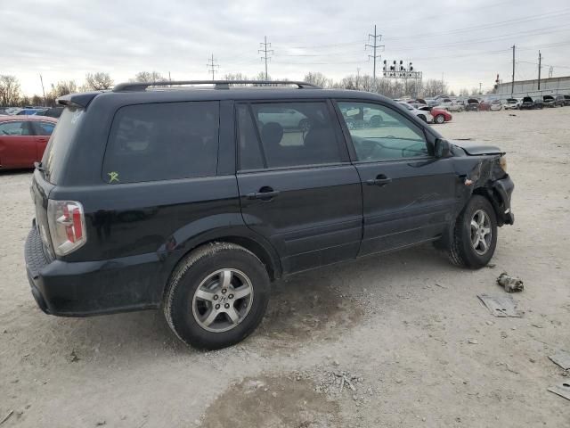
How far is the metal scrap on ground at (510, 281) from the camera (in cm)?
406.6
